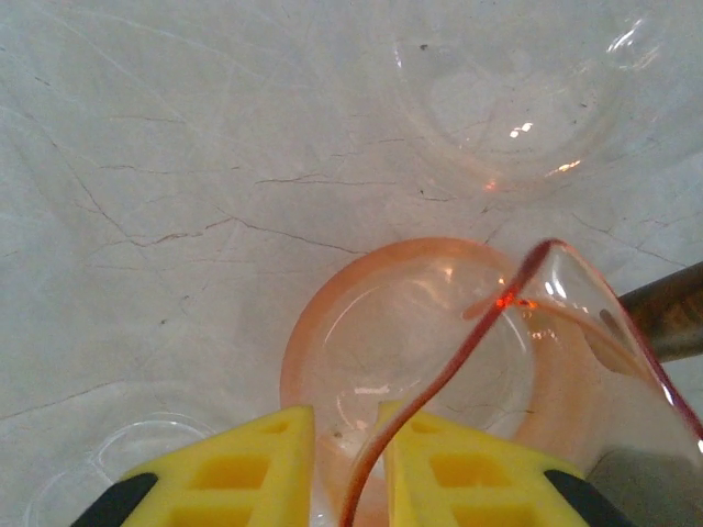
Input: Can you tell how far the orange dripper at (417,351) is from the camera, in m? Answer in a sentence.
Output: The range from the camera to the orange dripper at (417,351) is 0.162m.
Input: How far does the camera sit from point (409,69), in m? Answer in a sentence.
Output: The range from the camera to point (409,69) is 0.151m.
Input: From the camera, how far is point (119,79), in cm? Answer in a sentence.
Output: The range from the camera to point (119,79) is 14.4cm.
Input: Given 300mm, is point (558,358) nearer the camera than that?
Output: Yes
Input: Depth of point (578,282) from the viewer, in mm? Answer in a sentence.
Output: Point (578,282) lies at roughly 162mm from the camera.
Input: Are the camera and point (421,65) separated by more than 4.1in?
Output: Yes
